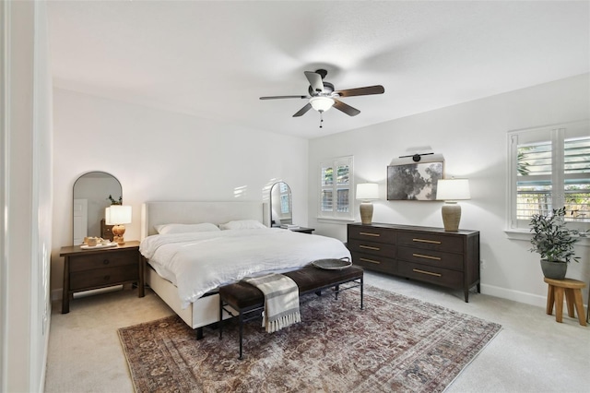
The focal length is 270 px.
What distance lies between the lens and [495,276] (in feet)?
12.1

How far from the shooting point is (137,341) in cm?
243

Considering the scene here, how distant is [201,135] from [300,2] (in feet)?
10.7

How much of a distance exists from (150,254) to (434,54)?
12.5 ft

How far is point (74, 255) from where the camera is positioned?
3.15 meters

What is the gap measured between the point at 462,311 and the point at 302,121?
144 inches

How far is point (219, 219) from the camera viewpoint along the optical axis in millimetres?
4766

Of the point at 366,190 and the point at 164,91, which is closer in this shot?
the point at 164,91

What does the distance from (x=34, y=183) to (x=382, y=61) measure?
2.89 metres

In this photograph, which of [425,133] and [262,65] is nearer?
[262,65]

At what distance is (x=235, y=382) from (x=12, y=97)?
1981 millimetres

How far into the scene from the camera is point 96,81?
329 cm

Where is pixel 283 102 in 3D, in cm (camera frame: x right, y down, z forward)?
(-17, -136, 397)

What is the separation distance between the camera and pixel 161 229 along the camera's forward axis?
392 centimetres

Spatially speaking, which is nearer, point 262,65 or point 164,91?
point 262,65

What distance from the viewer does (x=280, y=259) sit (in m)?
2.98

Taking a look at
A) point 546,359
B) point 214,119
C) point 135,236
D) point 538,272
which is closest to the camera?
point 546,359

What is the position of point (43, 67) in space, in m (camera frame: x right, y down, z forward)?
(-1.71, -0.88, 1.86)

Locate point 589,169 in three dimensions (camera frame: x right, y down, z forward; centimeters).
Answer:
(324, -30, 301)

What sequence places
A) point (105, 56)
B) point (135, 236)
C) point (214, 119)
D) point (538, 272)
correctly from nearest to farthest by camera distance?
point (105, 56), point (538, 272), point (135, 236), point (214, 119)

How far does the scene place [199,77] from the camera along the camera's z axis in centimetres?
316

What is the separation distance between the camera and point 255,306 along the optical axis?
229cm

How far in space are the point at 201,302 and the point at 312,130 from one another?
13.2ft
